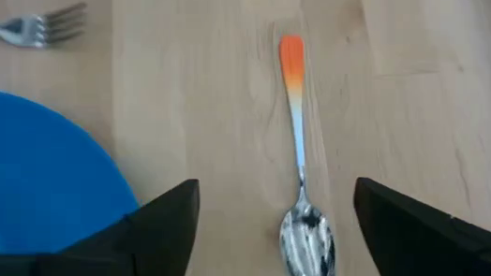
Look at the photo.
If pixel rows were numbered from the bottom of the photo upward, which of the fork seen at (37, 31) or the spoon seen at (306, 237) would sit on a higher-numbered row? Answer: the fork
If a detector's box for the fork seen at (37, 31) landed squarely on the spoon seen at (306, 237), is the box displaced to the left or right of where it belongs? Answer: right
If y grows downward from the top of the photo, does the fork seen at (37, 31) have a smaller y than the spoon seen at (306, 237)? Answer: yes
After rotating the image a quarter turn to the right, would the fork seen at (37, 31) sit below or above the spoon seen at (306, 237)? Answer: above
